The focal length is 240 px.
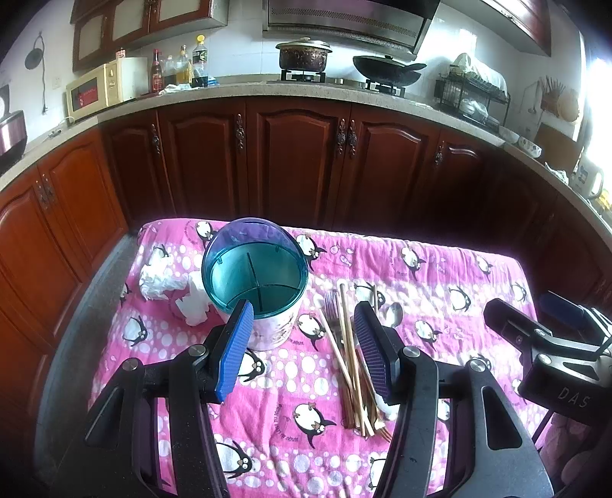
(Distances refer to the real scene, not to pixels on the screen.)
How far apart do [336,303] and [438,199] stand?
0.933 metres

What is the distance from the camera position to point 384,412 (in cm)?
23.9

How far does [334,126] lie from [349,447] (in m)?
0.941

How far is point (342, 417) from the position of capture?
9.42 inches

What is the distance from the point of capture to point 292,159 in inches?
36.09

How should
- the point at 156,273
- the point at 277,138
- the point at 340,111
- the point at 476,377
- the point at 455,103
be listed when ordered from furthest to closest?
the point at 455,103, the point at 277,138, the point at 340,111, the point at 156,273, the point at 476,377

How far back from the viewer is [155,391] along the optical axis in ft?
0.202

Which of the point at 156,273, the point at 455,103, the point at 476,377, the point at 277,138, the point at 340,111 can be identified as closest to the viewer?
the point at 476,377

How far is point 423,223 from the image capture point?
1.097 meters

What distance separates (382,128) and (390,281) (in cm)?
69.4

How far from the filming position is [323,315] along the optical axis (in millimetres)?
355

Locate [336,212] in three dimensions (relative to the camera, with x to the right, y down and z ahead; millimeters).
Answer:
(160, -178, 1088)

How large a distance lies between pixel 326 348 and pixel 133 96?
5.085 ft

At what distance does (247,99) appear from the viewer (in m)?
0.737

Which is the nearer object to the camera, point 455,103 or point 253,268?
point 253,268

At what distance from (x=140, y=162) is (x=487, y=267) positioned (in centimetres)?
135.6

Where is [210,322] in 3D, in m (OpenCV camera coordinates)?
(-0.137, 0.107, 0.322)

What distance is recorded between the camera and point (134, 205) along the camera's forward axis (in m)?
1.042

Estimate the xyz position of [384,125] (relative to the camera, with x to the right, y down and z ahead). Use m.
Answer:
(0.324, -0.494, 0.797)

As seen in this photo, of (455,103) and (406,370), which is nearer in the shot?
(406,370)

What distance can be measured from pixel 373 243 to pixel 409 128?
686 millimetres

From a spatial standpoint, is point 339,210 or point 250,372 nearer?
point 250,372

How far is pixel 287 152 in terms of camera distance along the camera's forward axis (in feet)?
2.942
